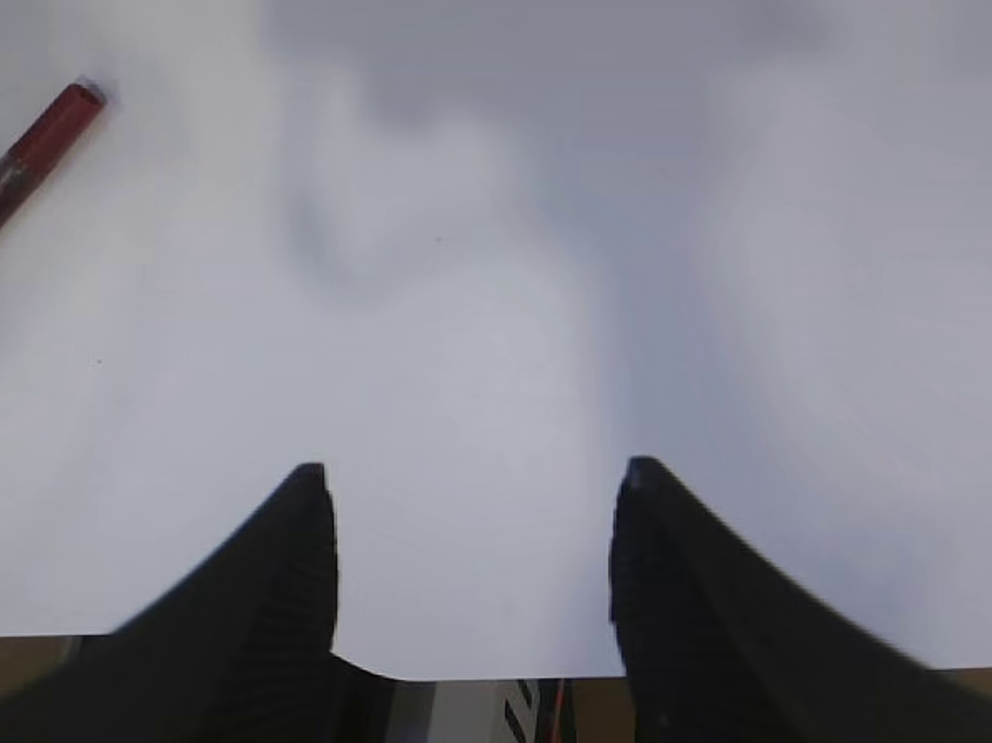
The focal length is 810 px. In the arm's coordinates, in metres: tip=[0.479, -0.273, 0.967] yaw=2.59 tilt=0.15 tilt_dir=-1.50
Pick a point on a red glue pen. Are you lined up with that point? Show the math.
Red glue pen: at (17, 178)
Where the gripper would land: (502, 238)
Error right in the image: about -0.166 m
Error up in the image: about 0.019 m
Image right, in the arm's axes = (cos(yaw), sin(yaw)) = (cos(2.59), sin(2.59)) = (-0.852, 0.524)
Image up, in the arm's axes = (-sin(yaw), cos(yaw)) = (-0.524, -0.852)
Move = error right * image right + error up * image up = -0.166 * (-0.852, 0.524) + 0.019 * (-0.524, -0.852) = (0.131, -0.103) m
New position = tip + move = (0.479, -0.273) + (0.131, -0.103) = (0.610, -0.376) m
Length of the move = sqrt(0.131^2 + (-0.103)^2) = 0.167 m
Lined up (within 0.02 m)? 0.167 >= 0.02, so no
